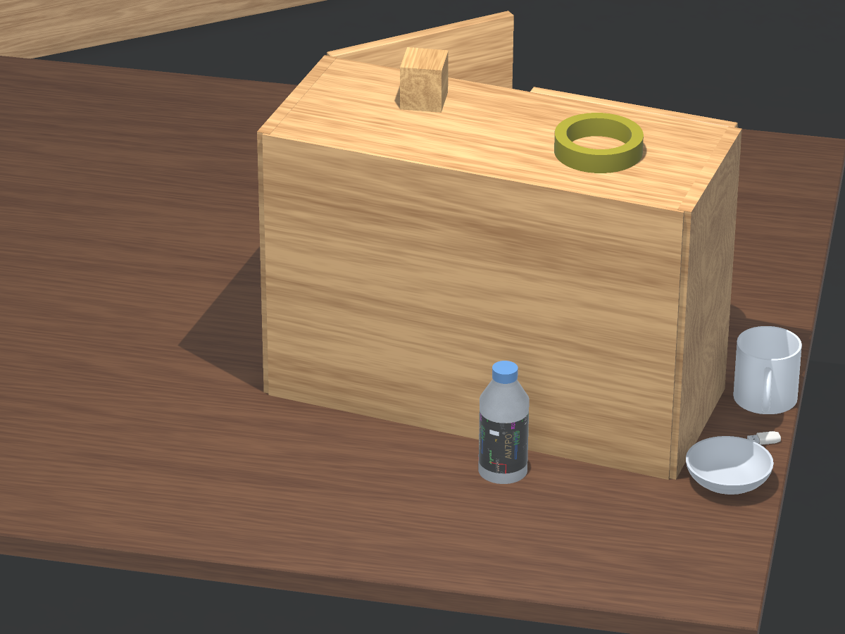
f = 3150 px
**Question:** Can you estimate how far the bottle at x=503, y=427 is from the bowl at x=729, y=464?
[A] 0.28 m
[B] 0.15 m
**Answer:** [A]

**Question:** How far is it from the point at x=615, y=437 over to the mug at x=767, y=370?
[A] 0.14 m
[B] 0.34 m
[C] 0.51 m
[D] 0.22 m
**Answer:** [D]

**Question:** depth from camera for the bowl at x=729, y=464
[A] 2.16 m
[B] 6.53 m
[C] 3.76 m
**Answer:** [C]

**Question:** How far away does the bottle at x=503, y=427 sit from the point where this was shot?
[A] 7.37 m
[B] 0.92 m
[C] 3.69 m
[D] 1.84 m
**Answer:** [C]

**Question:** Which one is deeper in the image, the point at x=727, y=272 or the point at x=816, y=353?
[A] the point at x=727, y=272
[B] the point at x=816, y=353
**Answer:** [B]

